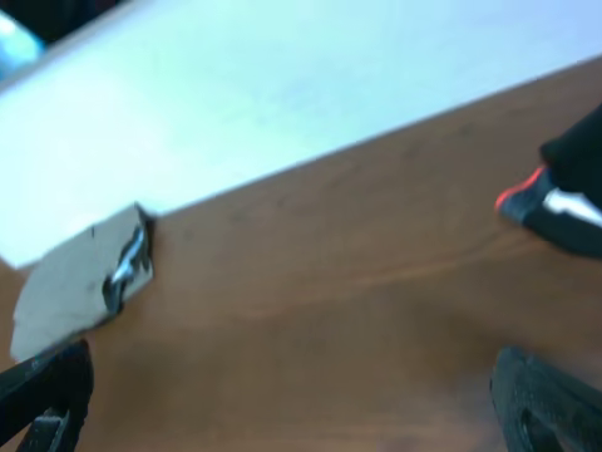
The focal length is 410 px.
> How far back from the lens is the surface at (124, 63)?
68.8 cm.
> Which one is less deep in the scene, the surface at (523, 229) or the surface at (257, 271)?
The surface at (523, 229).
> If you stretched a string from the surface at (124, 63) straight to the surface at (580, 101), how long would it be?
71.4 cm.
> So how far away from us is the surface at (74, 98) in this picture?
73.8 cm.
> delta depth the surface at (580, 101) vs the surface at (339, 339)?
10.7 cm.
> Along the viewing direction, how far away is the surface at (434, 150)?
64.3 cm.
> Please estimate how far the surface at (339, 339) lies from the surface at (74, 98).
64.8 cm.
